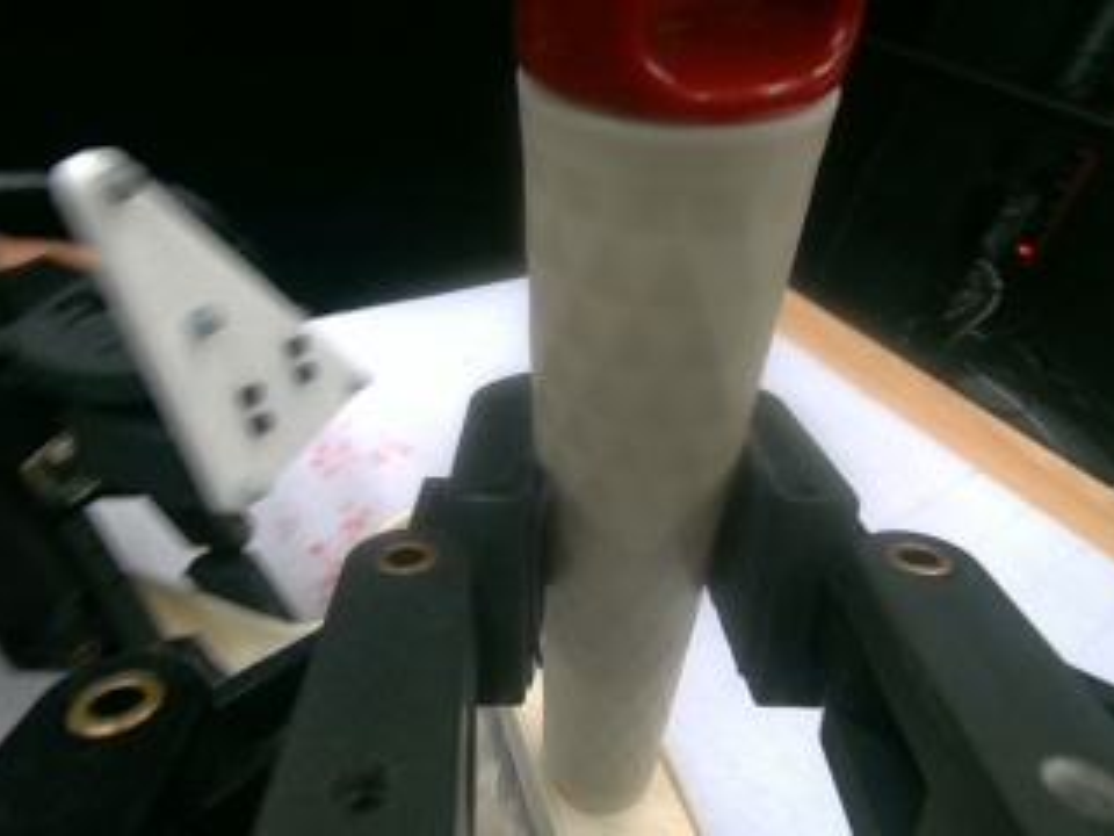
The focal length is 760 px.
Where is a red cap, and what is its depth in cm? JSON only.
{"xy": [659, 60], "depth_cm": 5.2}
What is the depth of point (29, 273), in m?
0.168
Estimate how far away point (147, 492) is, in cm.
16.7
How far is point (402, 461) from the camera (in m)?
0.351
